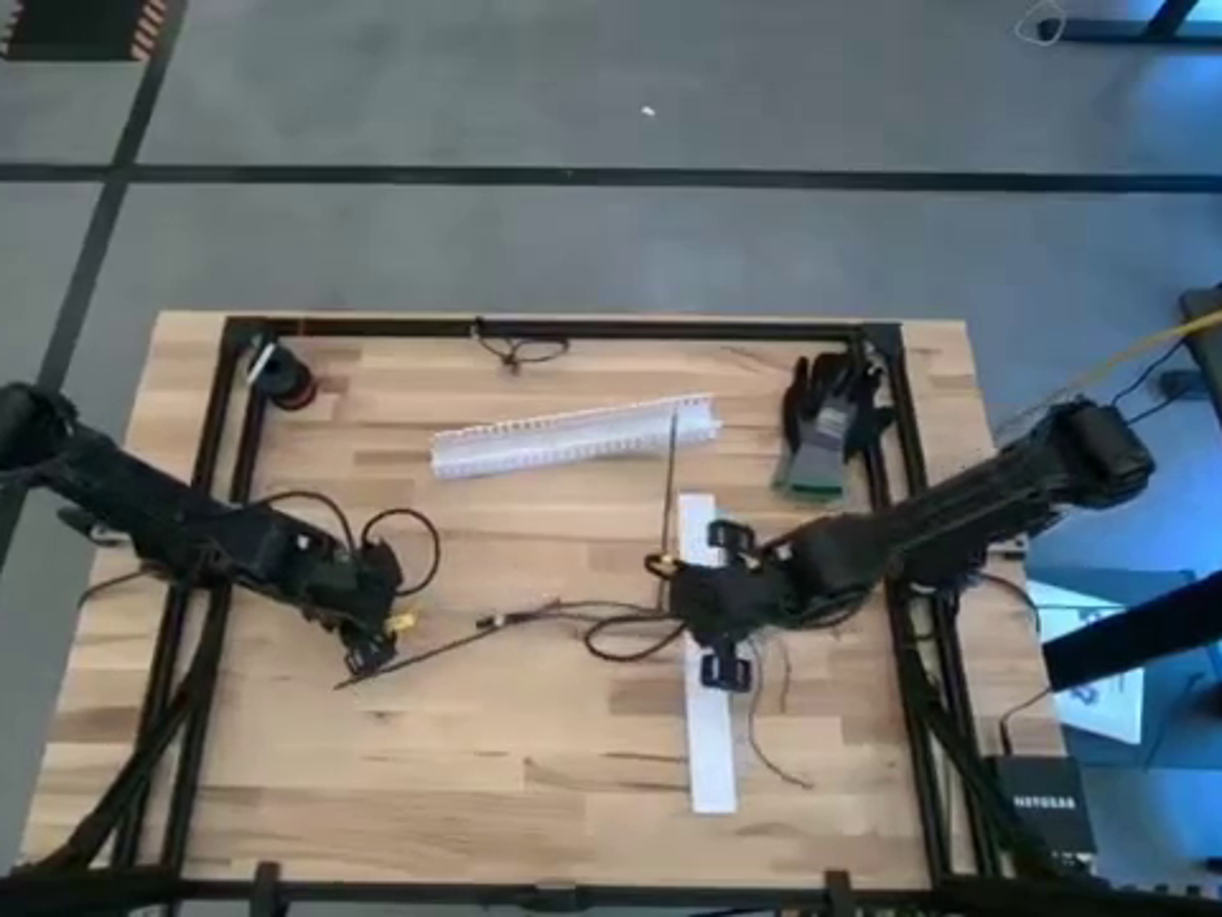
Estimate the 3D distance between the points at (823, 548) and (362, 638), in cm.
51.1
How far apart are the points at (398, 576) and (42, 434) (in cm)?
37.7
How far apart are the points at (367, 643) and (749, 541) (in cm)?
44.1
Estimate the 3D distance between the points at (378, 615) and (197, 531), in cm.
19.6
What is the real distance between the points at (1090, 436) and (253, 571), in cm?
76.6
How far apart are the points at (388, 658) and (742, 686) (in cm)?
38.4
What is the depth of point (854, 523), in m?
0.716
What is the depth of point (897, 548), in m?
0.699
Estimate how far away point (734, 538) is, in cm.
89.2
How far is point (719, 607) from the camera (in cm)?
73.3
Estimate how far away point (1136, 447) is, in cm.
68.2
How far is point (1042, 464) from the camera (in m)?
0.660
